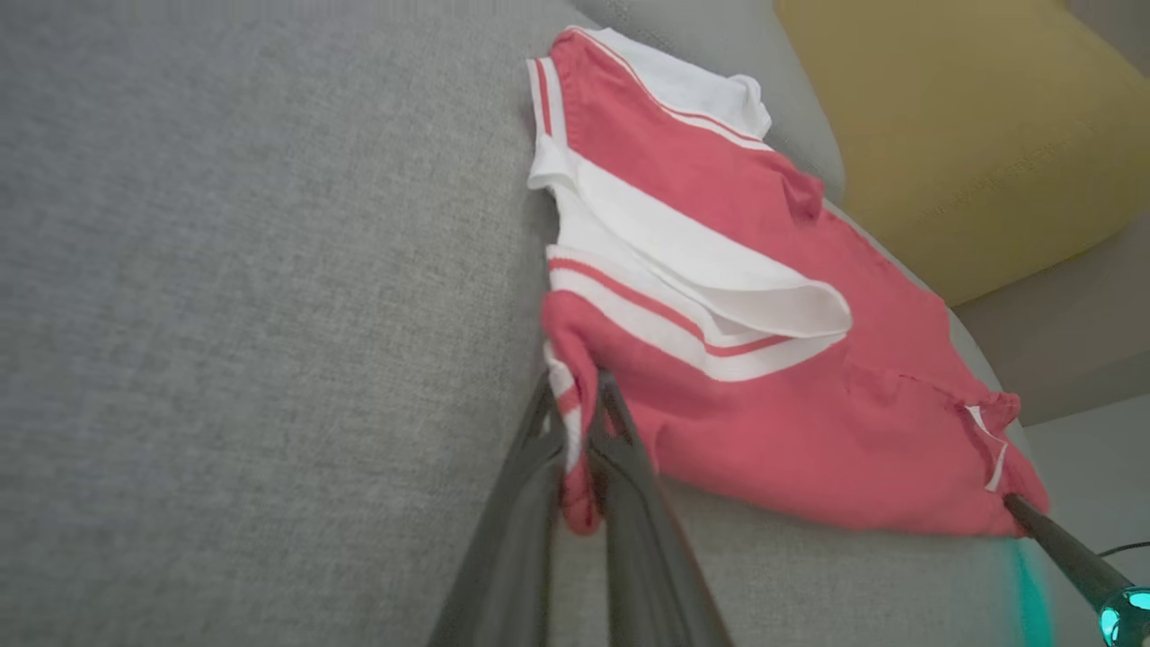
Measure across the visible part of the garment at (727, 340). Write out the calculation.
True size ≈ 22.1 cm
Edges: (534, 111), (886, 528)
Apparent size = √((886 - 534)² + (528 - 111)²) = 546 px
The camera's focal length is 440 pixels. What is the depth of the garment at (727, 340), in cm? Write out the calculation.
Depth = focal length · true size / apparent size = 440 · 22.1 / 546 = 17.8 cm
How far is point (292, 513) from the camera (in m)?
0.09
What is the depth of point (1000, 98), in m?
0.57
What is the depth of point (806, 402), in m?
0.18
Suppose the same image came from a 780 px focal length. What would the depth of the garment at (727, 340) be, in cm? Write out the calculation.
Depth = focal length · true size / apparent size = 780 · 22.1 / 546 = 31.6 cm
